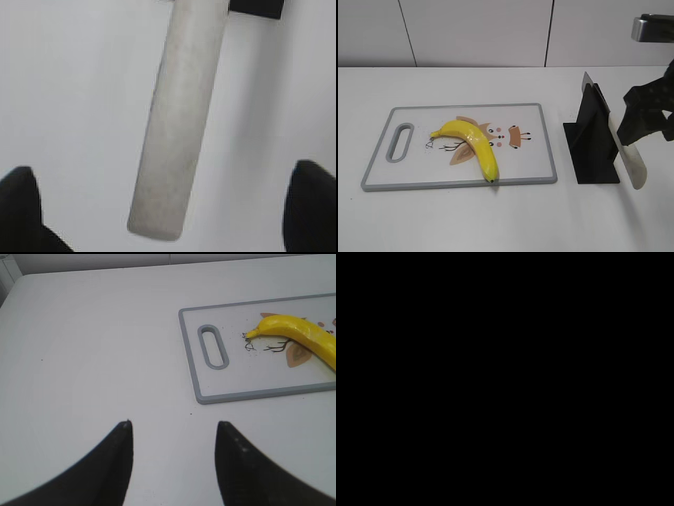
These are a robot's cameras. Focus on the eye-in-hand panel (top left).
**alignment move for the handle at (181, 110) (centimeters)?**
right 0.6; up 1.0

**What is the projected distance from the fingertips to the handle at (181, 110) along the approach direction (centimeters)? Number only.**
3.3

